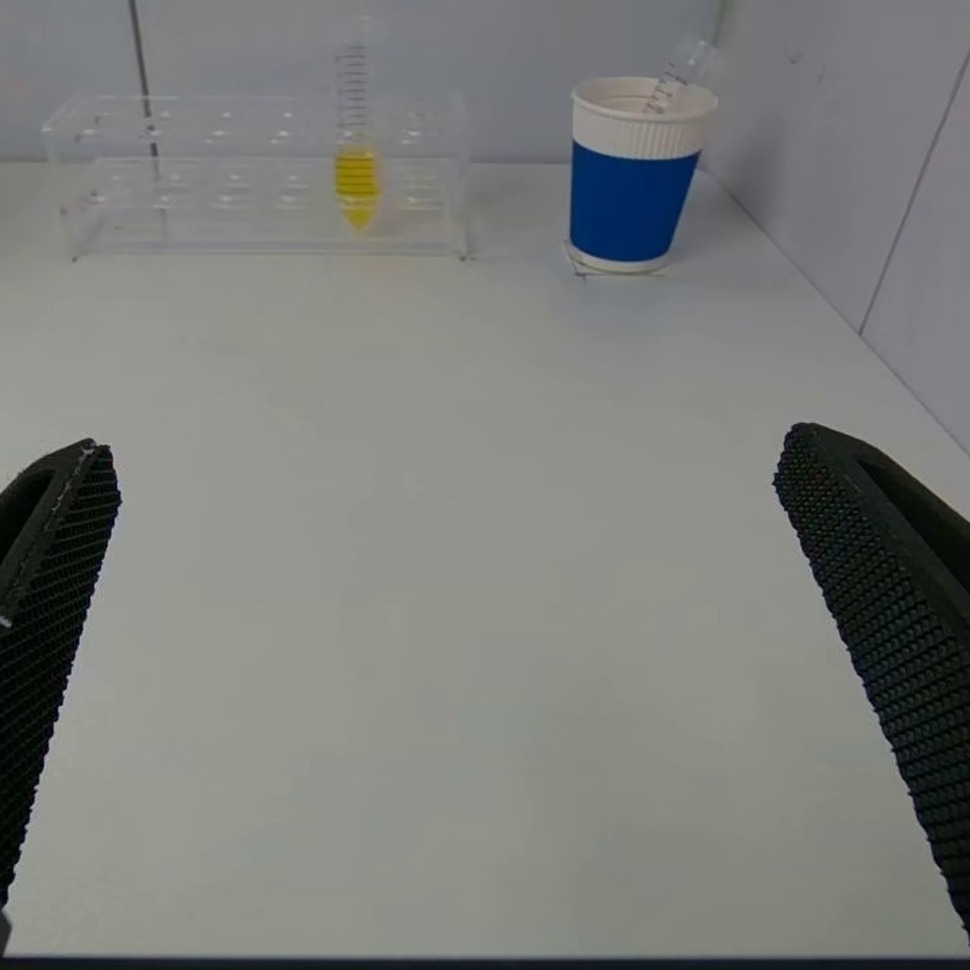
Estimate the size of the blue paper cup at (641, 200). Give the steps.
True size ~ 10.8 cm
Opposite edges: (640, 270), (645, 78)
Size in the image = sqrt((645 - 640)**2 + (270 - 78)**2) = 192 px
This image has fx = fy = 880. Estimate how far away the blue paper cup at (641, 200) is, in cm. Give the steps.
Distance from the camera = focal length * true size / size in the image = 880 * 10.8 / 192 = 49.5 cm
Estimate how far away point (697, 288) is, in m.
0.490
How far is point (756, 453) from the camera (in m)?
0.368
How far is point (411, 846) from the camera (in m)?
0.229
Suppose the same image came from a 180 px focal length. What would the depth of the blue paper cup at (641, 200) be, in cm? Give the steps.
Distance from the camera = focal length * true size / size in the image = 180 * 10.8 / 192 = 10.1 cm
